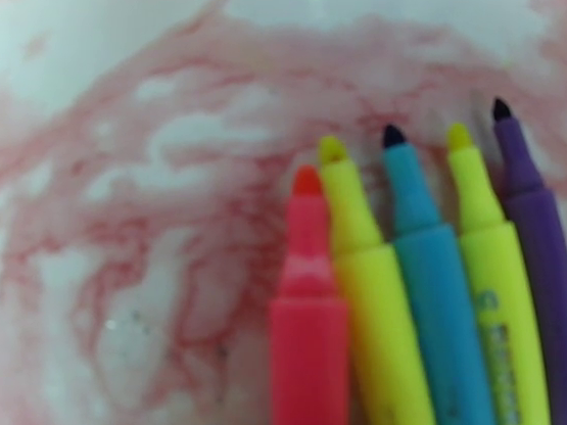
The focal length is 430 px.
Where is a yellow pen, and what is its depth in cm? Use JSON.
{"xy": [489, 243], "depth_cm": 8.9}
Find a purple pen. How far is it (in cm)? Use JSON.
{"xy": [529, 200], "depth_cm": 9.2}
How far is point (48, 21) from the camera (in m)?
0.091
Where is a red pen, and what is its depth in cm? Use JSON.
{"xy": [308, 311], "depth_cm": 7.6}
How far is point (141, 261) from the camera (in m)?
0.093
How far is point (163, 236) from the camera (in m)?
0.094
